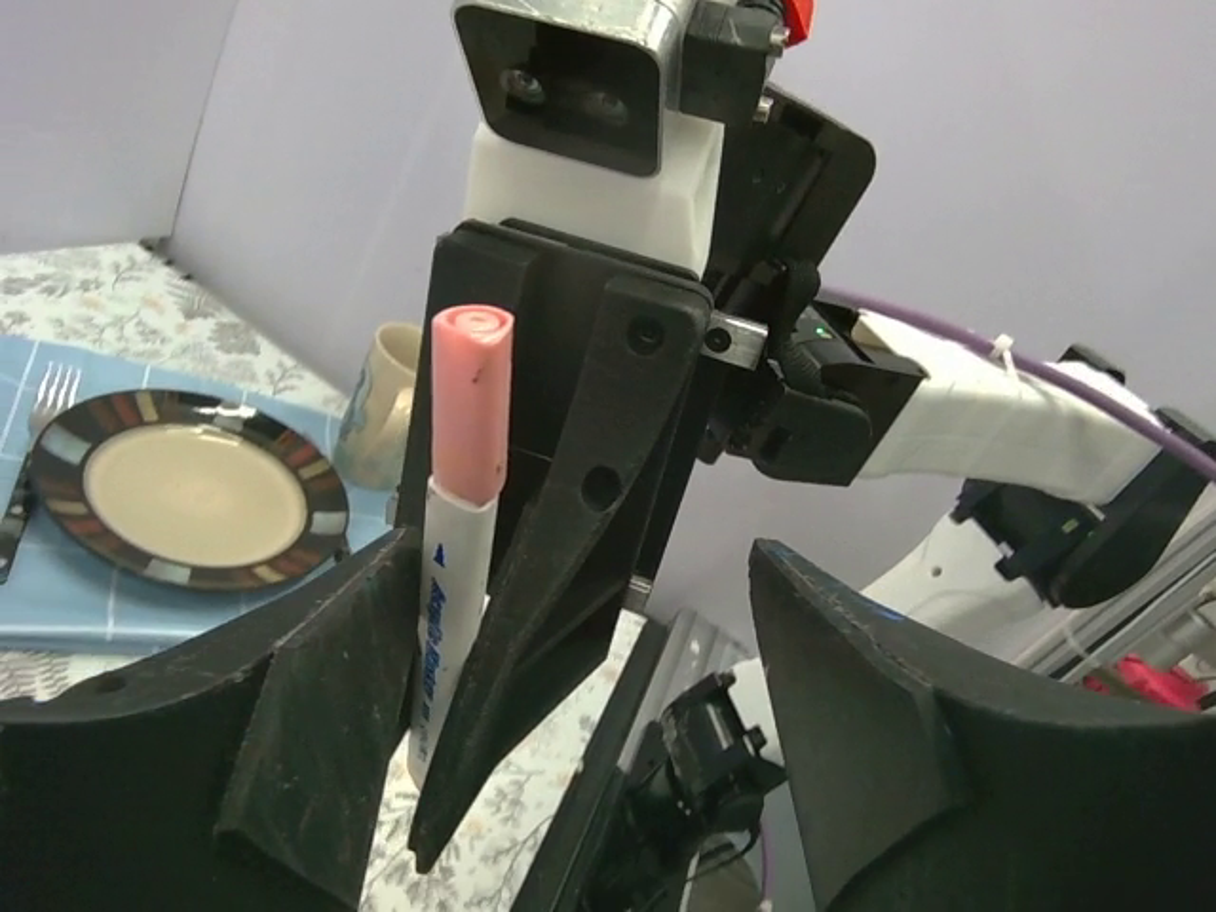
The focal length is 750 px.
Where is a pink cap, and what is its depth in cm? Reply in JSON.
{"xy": [470, 333], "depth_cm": 10.9}
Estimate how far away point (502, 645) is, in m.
0.147
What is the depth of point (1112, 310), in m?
0.602
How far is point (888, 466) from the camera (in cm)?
31.6
